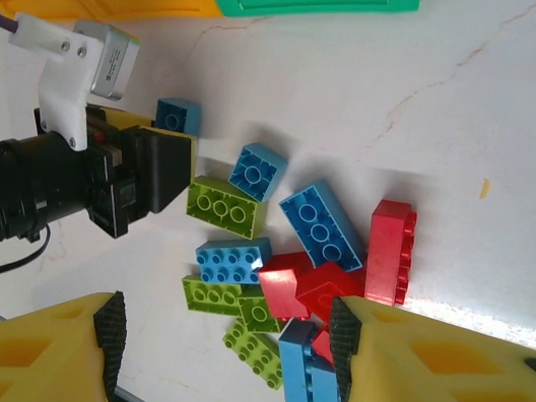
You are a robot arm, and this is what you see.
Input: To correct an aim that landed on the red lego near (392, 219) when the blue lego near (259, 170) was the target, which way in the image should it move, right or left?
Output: left
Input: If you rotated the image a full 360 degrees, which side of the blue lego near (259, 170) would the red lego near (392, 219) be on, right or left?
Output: right
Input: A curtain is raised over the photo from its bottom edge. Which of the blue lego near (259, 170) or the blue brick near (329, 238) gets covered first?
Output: the blue brick
